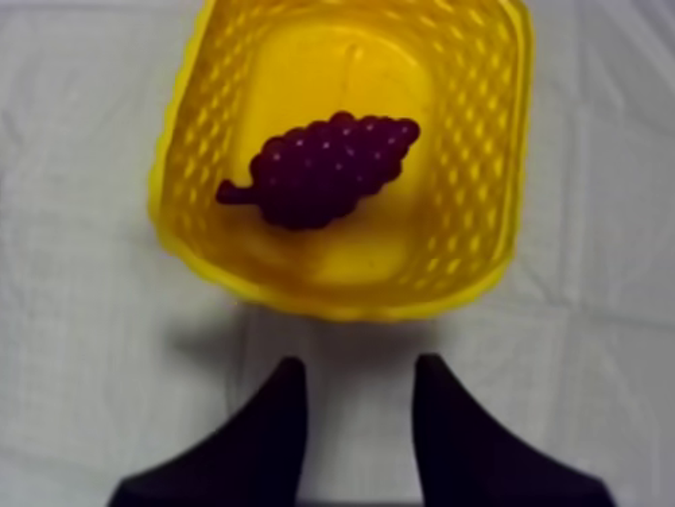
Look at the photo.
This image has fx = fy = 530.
Input: Estimate the camera's range to the point at [501, 256].
Output: 247 mm
Input: Locate the yellow basket with one point.
Output: [480, 229]
